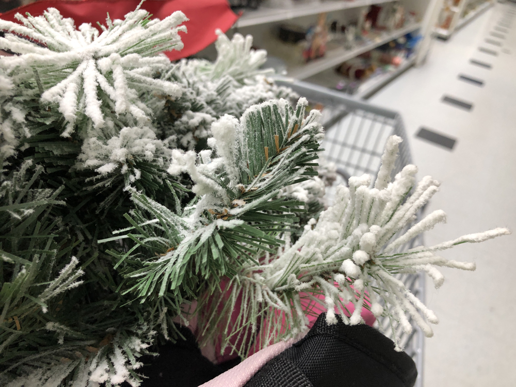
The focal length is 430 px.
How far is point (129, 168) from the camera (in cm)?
68.7
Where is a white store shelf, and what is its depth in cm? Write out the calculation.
Pixel: (345, 54)
Edges: (288, 75), (419, 25)
Size in the image = sqrt((419 - 288)**2 + (75 - 25)**2) = 140 px
Actual size ~ 75.0 cm
Distance from the camera = focal length * actual size / size in the image = 430 * 75.0 / 140 = 230.4 cm
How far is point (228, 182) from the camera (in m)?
0.667
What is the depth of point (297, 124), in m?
0.666
